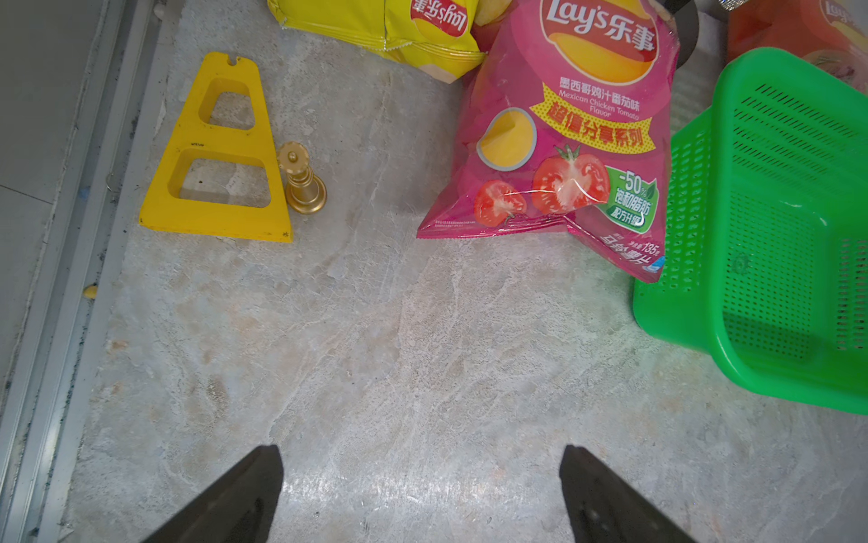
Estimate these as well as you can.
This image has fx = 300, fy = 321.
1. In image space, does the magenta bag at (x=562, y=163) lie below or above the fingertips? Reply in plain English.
The magenta bag at (x=562, y=163) appears above the fingertips in the picture.
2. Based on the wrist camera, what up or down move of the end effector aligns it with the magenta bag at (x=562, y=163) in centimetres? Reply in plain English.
On the wrist cam picture, the magenta bag at (x=562, y=163) is away from where the fingers aim, vertically, by 6.3 centimetres up.
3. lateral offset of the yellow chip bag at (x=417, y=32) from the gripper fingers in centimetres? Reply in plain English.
Taken left-right from the claw, the yellow chip bag at (x=417, y=32) is located 0.4 centimetres to the left.
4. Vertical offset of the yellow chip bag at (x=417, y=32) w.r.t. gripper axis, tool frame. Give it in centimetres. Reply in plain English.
The TCP, moving up or down in the tool frame to center on the yellow chip bag at (x=417, y=32), needs to go 14.0 centimetres up.
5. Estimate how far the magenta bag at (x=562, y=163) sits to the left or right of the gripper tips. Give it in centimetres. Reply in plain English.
The side offset from the fingertips to the magenta bag at (x=562, y=163) works out to 9.3 centimetres to the right.
